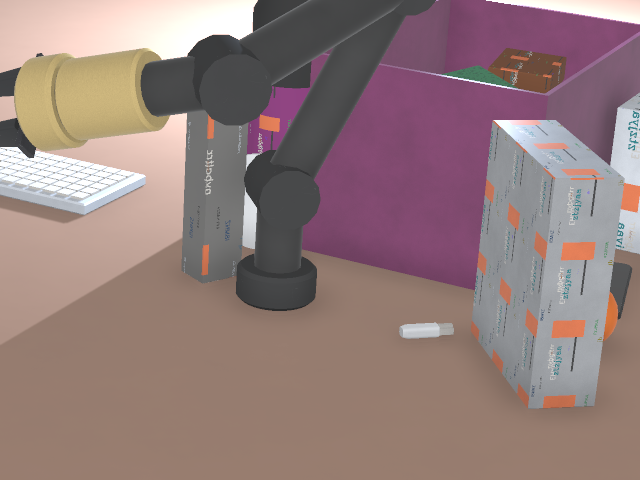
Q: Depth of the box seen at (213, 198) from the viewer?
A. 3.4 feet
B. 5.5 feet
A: B
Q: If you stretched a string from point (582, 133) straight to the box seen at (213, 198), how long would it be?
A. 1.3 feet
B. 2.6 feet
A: A
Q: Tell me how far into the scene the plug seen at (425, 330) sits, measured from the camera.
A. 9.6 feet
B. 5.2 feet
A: B
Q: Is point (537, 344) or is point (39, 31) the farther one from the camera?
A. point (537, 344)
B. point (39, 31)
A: B
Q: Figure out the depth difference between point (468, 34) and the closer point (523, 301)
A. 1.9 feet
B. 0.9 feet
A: A
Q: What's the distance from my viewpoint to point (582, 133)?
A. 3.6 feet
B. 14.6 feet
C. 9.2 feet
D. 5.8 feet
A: D
